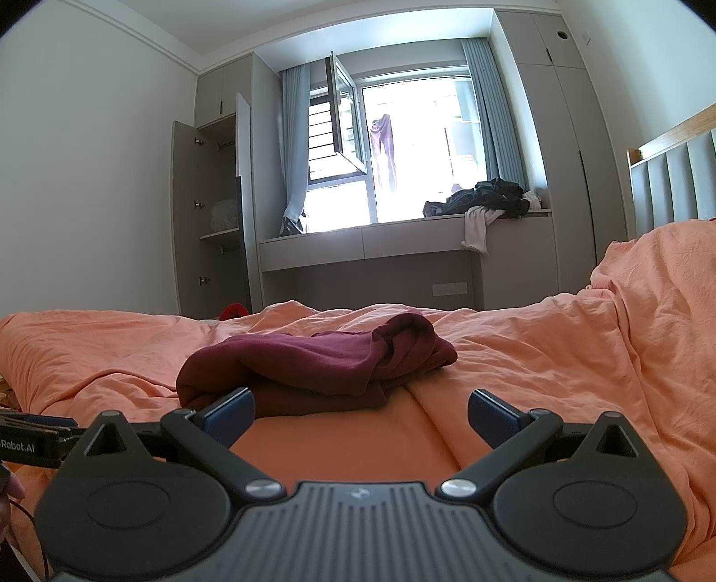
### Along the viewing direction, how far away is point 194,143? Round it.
Point 194,143 has a depth from the camera of 220 centimeters.

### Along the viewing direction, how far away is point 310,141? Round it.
Point 310,141 has a depth from the camera of 267 centimeters.

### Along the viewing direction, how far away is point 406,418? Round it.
Point 406,418 has a depth from the camera of 24 centimeters.

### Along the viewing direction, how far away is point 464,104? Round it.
Point 464,104 has a depth from the camera of 253 centimeters.

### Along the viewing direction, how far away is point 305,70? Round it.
Point 305,70 has a depth from the camera of 243 centimeters.

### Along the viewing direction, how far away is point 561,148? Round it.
Point 561,148 has a depth from the camera of 165 centimeters.

